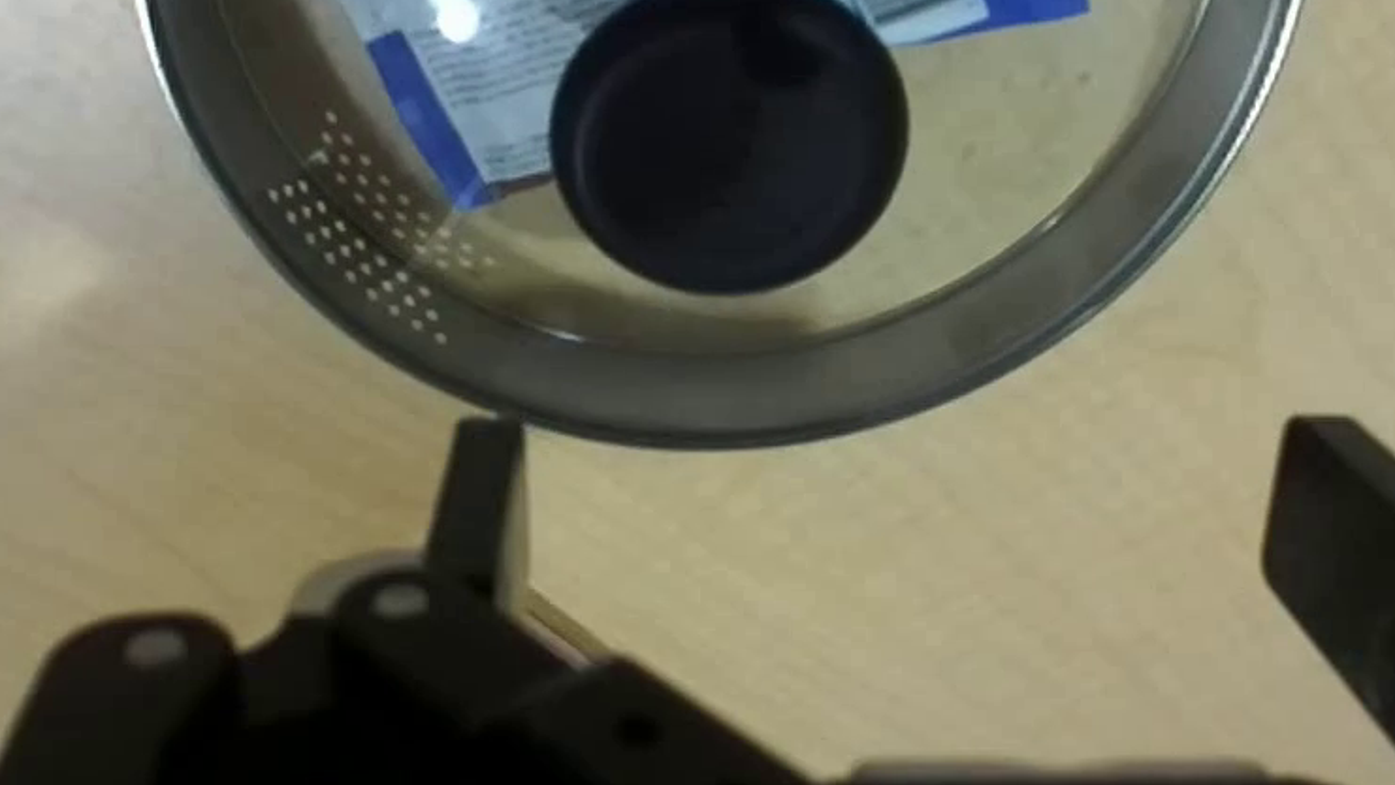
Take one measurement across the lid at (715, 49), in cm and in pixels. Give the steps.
Actual size: about 21.8 cm
Opposite edges: (157, 49), (1281, 49)
Apparent size = 1281 - 157 = 1124 px
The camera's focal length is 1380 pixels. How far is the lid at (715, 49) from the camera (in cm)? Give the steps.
Distance = focal length * actual size / apparent size = 1380 * 21.8 / 1124 = 26.8 cm
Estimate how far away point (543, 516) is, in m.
0.37
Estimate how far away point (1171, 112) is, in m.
0.29
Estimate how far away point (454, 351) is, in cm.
31.8
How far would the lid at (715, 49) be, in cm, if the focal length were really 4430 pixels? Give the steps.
Distance = focal length * actual size / apparent size = 4430 * 21.8 / 1124 = 85.9 cm
